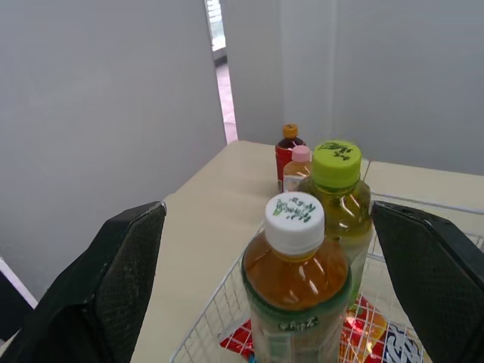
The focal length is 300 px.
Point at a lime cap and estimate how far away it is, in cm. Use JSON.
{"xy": [336, 159], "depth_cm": 18.7}
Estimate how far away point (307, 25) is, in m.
0.925
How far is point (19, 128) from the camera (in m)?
0.514
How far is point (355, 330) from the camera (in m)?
0.288
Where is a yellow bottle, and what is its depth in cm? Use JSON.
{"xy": [335, 183], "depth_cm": 19.0}
